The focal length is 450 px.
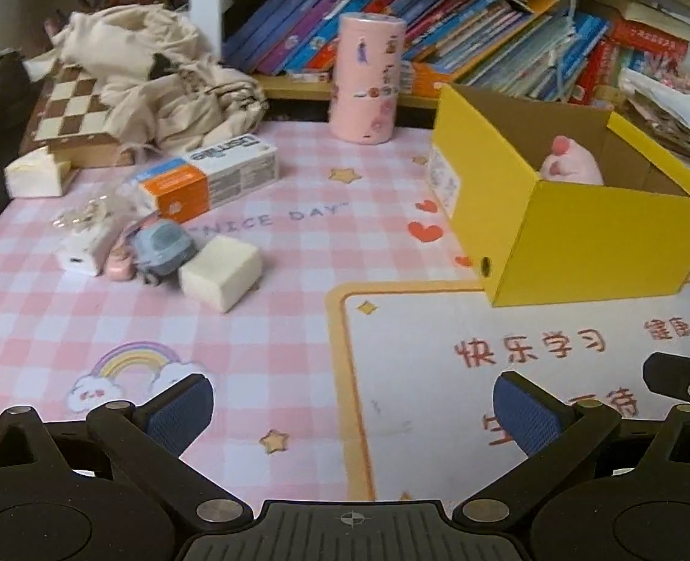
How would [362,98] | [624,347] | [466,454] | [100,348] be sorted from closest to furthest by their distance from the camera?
[466,454]
[100,348]
[624,347]
[362,98]

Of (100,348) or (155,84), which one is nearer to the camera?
(100,348)

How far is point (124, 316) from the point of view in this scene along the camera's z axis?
1.039 ft

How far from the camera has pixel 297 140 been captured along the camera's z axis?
0.568 meters

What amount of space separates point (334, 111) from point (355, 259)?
266 millimetres

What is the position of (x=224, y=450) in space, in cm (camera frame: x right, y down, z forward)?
(-7.1, 10.0, 24.8)

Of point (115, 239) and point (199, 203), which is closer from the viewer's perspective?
point (115, 239)

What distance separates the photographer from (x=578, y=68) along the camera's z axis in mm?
675

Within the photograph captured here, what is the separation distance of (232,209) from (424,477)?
1.009ft

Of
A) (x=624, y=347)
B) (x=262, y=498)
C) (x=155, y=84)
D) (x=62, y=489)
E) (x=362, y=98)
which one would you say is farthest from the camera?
(x=362, y=98)

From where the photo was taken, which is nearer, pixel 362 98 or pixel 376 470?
pixel 376 470

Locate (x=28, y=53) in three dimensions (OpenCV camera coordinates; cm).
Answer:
(-61.9, -43.4, 64.0)

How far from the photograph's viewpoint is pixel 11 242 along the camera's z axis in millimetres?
369

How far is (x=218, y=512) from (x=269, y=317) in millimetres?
275

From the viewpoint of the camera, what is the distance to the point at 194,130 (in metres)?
0.513

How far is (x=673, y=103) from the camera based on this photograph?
1.925 ft

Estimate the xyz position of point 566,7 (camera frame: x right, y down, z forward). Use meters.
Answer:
(0.378, -0.466, 0.609)

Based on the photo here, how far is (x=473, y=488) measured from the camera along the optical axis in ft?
0.792

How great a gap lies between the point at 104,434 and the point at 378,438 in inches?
8.20

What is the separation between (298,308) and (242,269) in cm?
5.1

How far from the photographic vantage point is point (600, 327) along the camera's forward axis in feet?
1.152

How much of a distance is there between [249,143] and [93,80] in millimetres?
246

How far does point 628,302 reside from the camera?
0.379 m
